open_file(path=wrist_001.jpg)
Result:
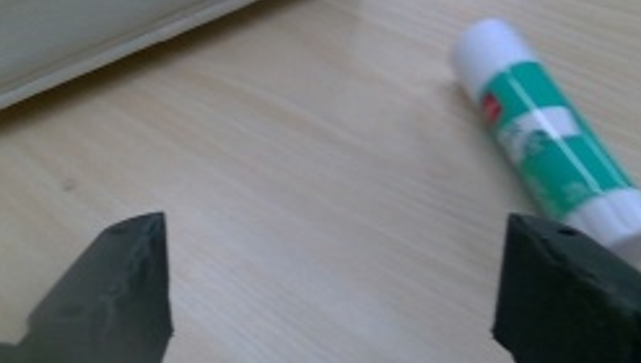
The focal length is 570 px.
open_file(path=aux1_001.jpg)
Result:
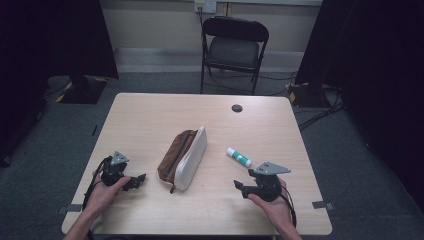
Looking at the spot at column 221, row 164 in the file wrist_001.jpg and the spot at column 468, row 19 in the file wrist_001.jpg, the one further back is the spot at column 468, row 19 in the file wrist_001.jpg.
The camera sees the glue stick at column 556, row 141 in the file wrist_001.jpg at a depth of 7.0 in.
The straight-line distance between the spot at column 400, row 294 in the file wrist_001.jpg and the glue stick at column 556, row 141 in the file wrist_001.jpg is 2.6 in.
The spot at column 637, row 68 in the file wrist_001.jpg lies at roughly 9.3 in from the camera.
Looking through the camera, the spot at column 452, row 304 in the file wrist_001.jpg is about 6.8 in away.
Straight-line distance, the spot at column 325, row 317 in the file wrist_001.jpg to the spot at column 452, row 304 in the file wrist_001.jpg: 1.5 in.
